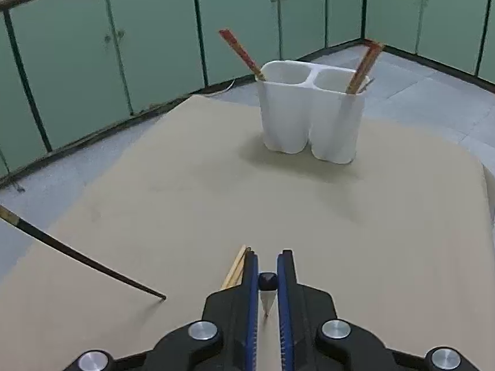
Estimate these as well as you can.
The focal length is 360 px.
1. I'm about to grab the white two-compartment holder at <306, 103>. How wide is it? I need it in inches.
5.6 in
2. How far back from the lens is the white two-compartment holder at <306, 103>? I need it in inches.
18.7 in
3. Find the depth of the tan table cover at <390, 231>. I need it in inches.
16.3 in
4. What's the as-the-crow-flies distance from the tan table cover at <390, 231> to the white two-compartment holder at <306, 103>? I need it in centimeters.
20.1 cm
